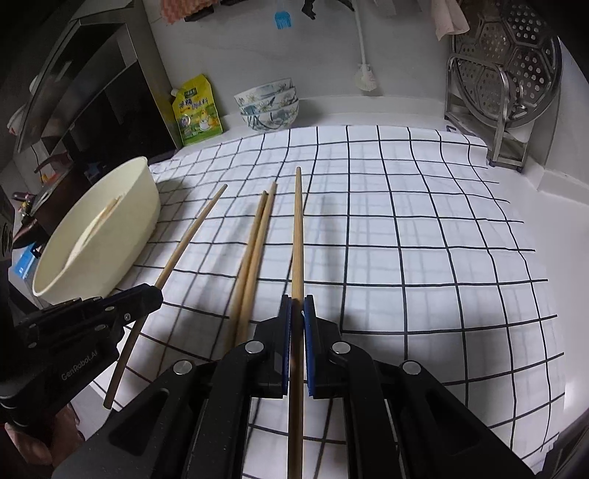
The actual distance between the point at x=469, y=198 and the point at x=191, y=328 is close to 321 mm.
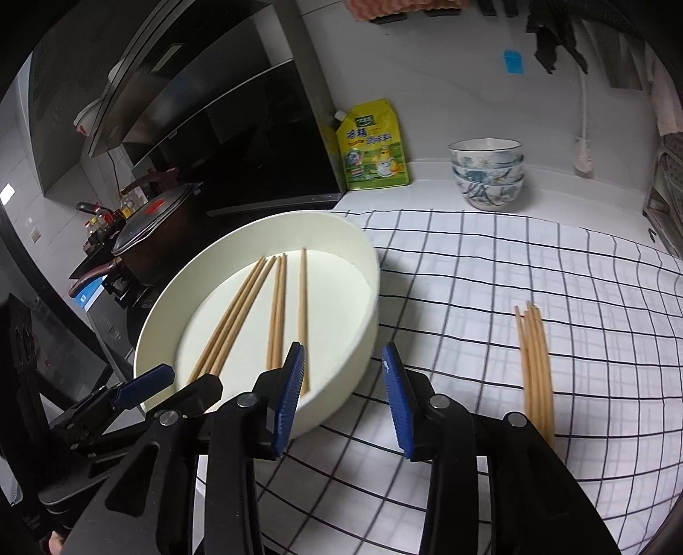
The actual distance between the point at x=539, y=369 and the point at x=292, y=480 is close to 236 mm.
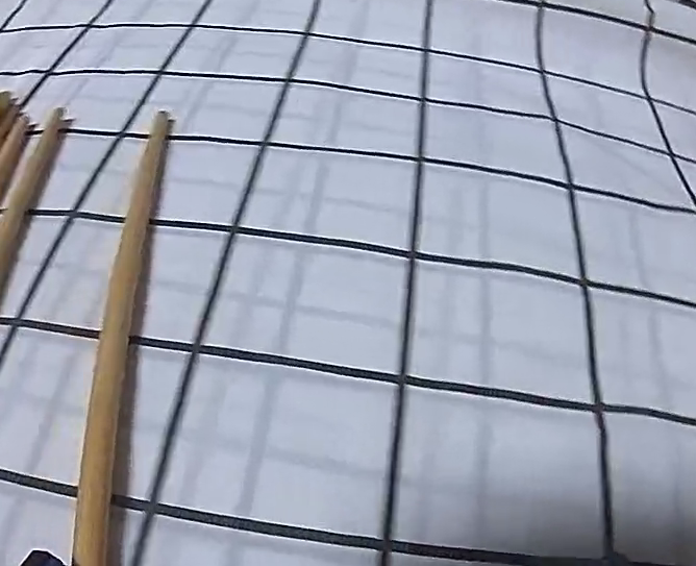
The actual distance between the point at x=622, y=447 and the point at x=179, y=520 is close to 99 mm.
